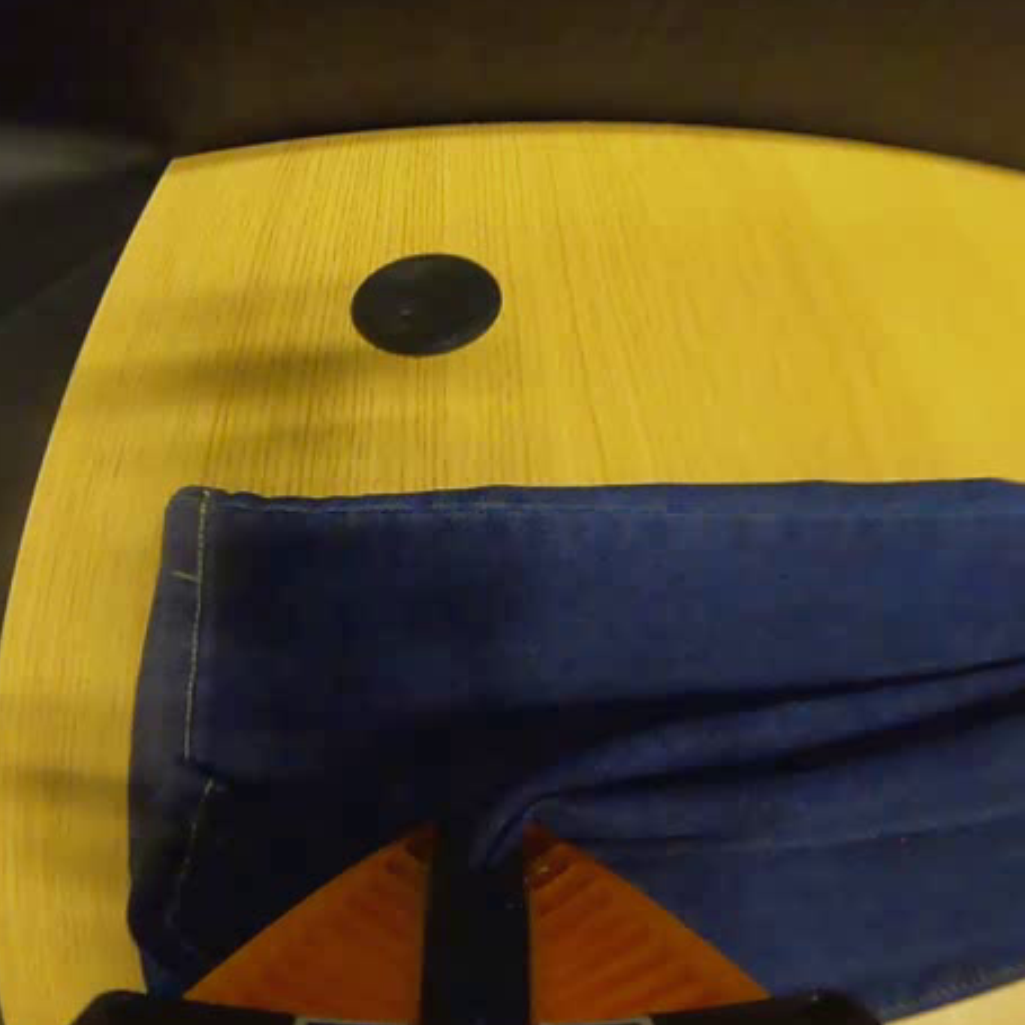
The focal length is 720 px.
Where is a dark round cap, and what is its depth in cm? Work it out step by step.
Pixel: (426, 302)
Opposite edges: (350, 305), (501, 305)
Size in pixels = 501 − 350 = 151 px
Real size ≈ 5.2 cm
Distance = focal length × real size / size in pixels = 720 × 5.2 / 151 = 24.8 cm
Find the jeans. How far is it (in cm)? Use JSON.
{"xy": [758, 676], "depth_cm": 17.6}
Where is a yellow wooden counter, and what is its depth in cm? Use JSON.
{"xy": [848, 293], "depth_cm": 23.4}
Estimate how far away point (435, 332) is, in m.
0.233
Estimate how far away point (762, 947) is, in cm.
13.9
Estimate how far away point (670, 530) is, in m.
0.194
